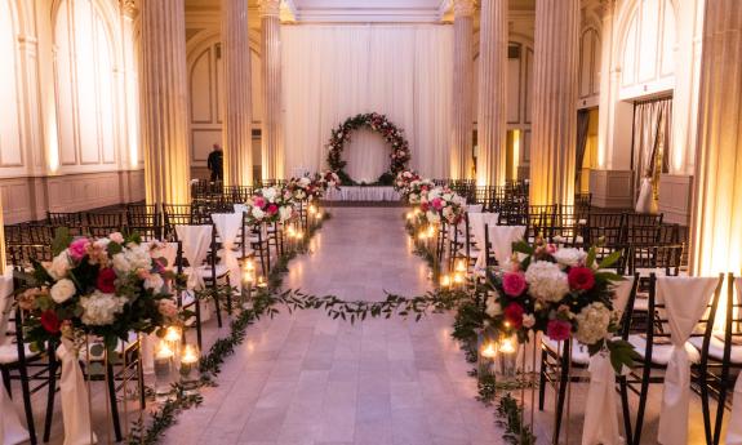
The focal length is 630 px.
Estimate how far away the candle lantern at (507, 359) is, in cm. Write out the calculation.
Edges: (508, 336), (504, 377)
Real size ≈ 29.2 cm
Size in pixels = √((508 - 504)² + (377 - 336)²) = 41 px
Distance from the camera = focal length × real size / size in pixels = 630 × 29.2 / 41 = 448.7 cm
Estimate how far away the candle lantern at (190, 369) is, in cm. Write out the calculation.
Edges: (190, 344), (189, 393)
Real size ≈ 35.8 cm
Size in pixels = √((190 - 189)² + (393 - 344)²) = 49 px
Distance from the camera = focal length × real size / size in pixels = 630 × 35.8 / 49 = 460.3 cm
